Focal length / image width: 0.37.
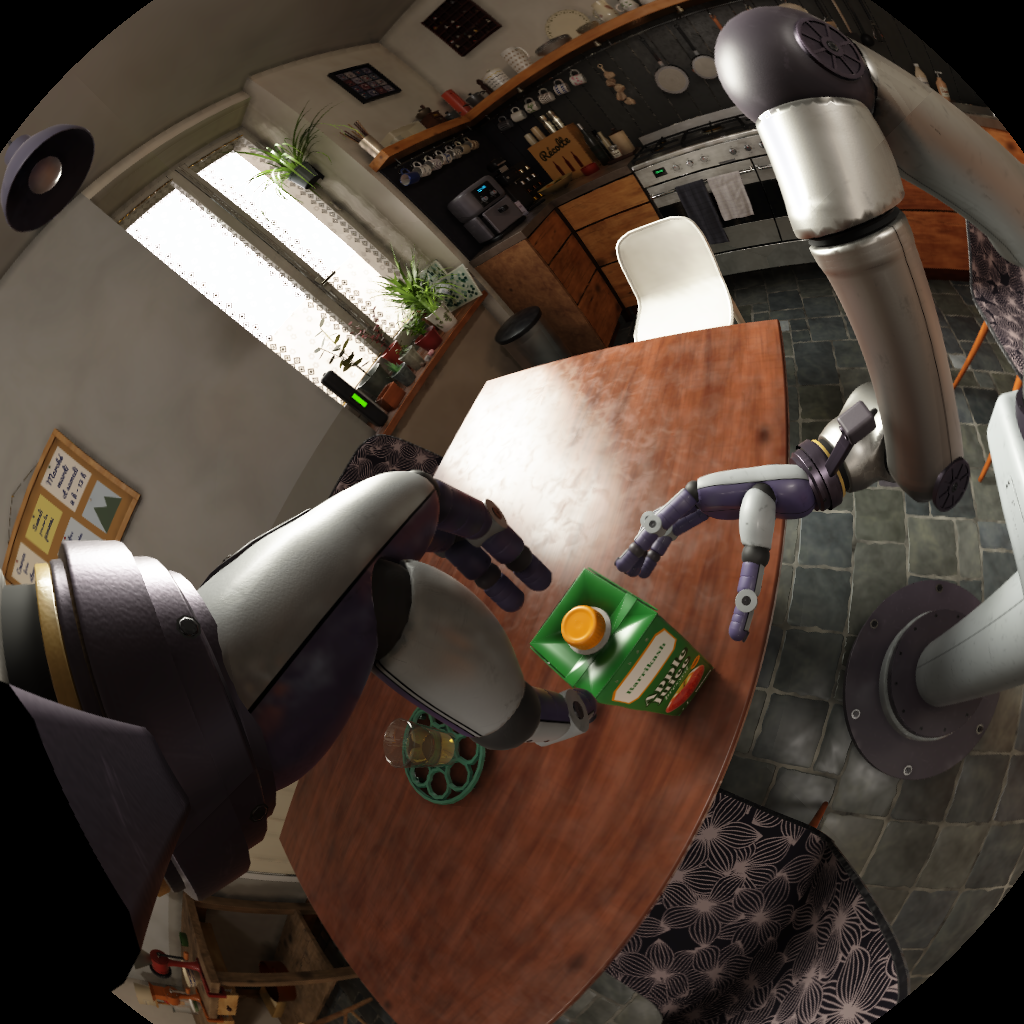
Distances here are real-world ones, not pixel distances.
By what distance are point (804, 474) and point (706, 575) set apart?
195 millimetres

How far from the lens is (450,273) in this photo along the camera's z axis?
1.69 meters

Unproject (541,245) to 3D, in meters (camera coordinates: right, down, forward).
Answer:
(0.143, -1.295, 1.512)

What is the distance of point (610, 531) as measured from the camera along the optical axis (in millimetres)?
532

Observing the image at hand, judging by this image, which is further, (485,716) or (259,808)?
(485,716)

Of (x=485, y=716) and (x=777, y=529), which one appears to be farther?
(x=777, y=529)

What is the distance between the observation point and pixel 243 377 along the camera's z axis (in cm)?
109.7

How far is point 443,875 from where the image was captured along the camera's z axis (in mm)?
366

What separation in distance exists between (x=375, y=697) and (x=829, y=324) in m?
2.20

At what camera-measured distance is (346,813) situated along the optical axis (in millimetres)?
535

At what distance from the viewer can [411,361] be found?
158.7 cm

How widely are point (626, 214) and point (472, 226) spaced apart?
797 millimetres

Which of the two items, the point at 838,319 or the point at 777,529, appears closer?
the point at 777,529

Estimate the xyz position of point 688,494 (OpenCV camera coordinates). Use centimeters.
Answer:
(15.7, -1.6, 31.0)

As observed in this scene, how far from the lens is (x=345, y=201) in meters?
1.38

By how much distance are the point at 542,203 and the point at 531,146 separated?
47.3 cm

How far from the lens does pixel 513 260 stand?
5.151 feet

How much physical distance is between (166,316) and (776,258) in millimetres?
2689

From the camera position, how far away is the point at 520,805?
1.256 ft

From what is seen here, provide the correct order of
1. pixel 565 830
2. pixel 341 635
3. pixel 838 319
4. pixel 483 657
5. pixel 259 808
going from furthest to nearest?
1. pixel 838 319
2. pixel 565 830
3. pixel 483 657
4. pixel 341 635
5. pixel 259 808

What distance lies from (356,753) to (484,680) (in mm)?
756

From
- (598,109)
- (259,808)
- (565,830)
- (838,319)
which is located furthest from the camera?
(598,109)

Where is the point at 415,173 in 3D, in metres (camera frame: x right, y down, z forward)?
(-0.467, -1.640, 1.262)
